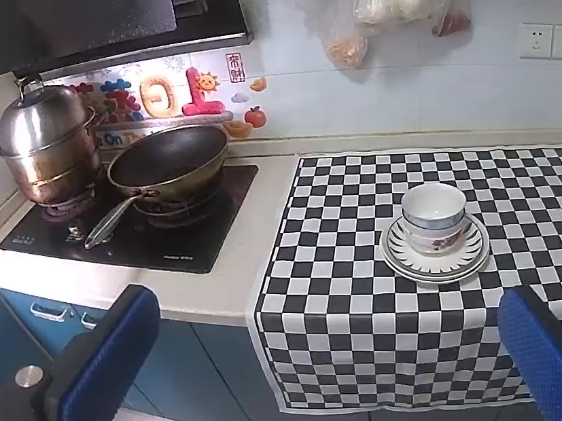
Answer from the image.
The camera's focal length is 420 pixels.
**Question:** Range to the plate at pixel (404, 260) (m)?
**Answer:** 0.751

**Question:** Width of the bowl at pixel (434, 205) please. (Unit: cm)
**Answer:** 11.5

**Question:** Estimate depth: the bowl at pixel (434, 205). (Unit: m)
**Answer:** 0.728

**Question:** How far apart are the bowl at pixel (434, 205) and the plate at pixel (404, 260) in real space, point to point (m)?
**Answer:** 0.118

